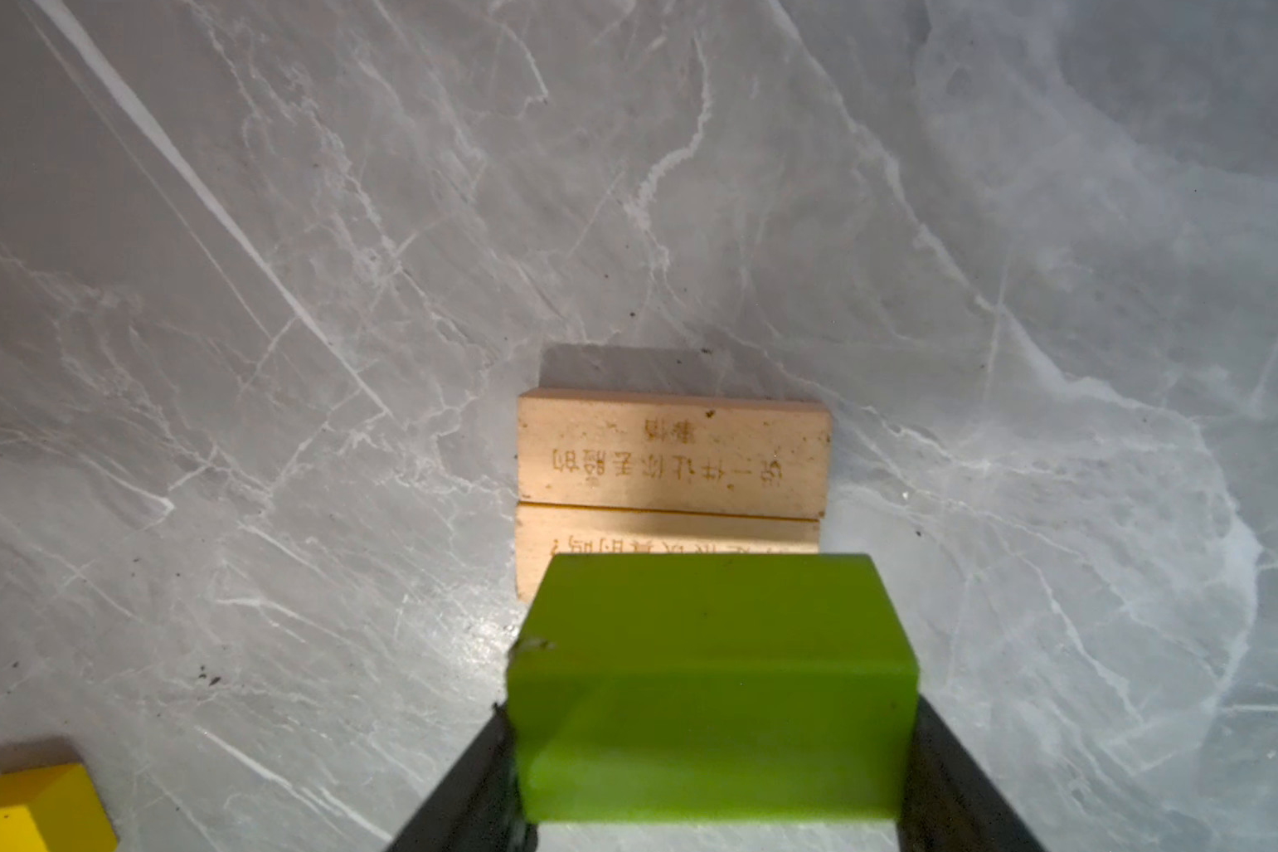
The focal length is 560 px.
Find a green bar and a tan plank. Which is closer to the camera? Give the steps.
Green bar: at (714, 680), depth ~ 8.1 cm
Tan plank: at (609, 449), depth ~ 13.4 cm
Depths: 8.1 < 13.4
Closer to the camera: green bar
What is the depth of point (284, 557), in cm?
15.7
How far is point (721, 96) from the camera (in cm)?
13.3
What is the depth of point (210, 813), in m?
0.174
